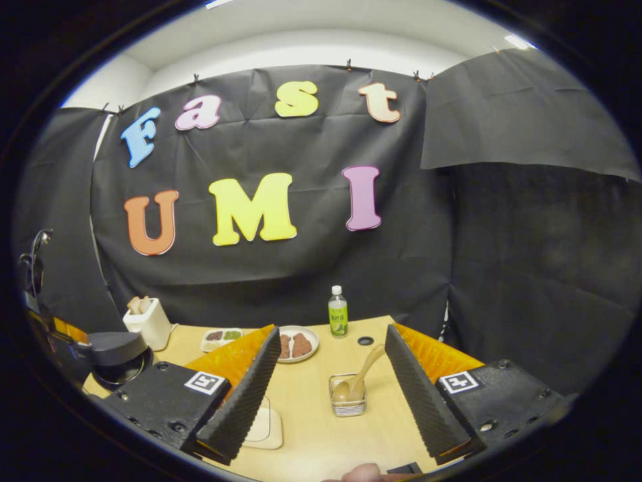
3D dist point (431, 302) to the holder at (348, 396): 811 mm
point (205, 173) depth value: 783 mm
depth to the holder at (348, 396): 319 mm
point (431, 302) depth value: 950 mm
